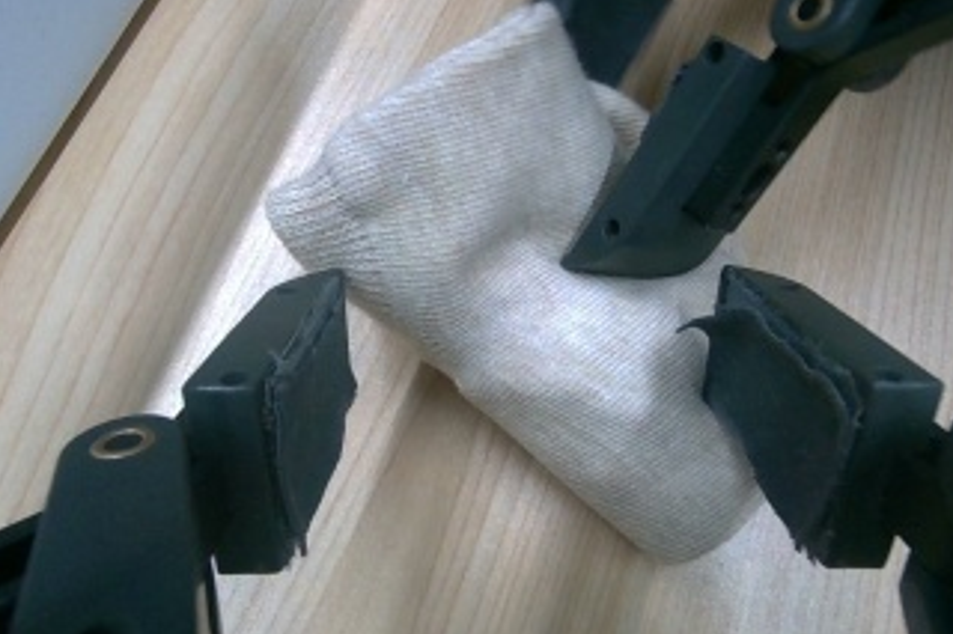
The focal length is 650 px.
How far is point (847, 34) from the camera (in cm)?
7.9
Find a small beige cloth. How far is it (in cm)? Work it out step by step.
Location: (439, 203)
Edges: (391, 96), (751, 504)
Size in pixels = sqrt((751 - 391)**2 + (504 - 96)**2) = 544 px
Physical size ~ 8.4 cm
Distance from the camera = focal length * physical size / size in pixels = 650 * 8.4 / 544 = 10.0 cm
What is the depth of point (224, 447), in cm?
6.8
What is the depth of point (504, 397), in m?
0.104
